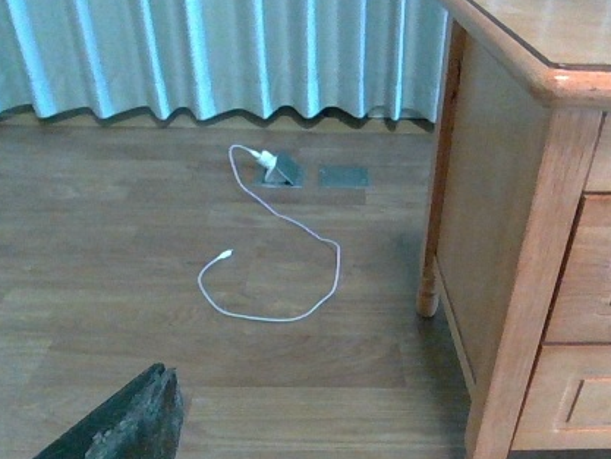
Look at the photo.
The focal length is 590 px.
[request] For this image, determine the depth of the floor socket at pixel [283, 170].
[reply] 1.50 m.
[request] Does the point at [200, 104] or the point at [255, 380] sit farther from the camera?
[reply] The point at [200, 104].
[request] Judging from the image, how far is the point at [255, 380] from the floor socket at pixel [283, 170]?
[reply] 0.74 m.
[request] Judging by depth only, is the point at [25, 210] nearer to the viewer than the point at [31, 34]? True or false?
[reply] True.
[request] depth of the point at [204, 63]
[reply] 1.73 m.
